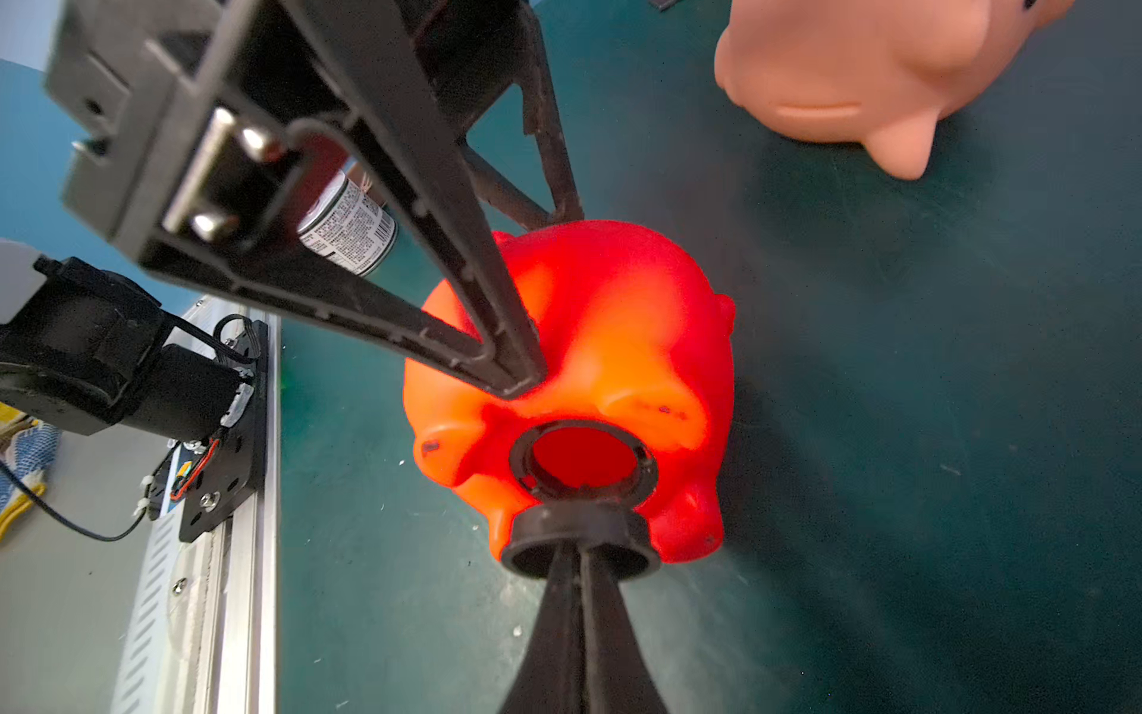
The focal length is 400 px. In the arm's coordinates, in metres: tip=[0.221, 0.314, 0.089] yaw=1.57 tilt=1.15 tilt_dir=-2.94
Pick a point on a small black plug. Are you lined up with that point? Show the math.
Small black plug: pixel (581, 537)
Spot straight below the gripper: (653, 603)
Offset right in the image ≈ 0.007 m, after correcting for the viewing angle (in raw pixels, the point is left of the landing spot)
Offset up in the image ≈ 0.004 m
Image right, in the arm's axes = (cos(yaw), sin(yaw)) = (cos(1.57), sin(1.57)) = (0.001, 1.000)
Image up, in the arm's axes = (-sin(yaw), cos(yaw)) = (-1.000, 0.001)
Move = offset right × image right + offset up × image up = 0.007 × (0.001, 1.000) + 0.004 × (-1.000, 0.001) = (-0.004, 0.007) m
Target = tip + move = (0.221, 0.314) + (-0.004, 0.007) = (0.217, 0.321) m
Length of the move = √((-0.004)² + 0.007²) = 0.008 m
Lined up (within 0.02 m)? 0.008 < 0.02, so yes
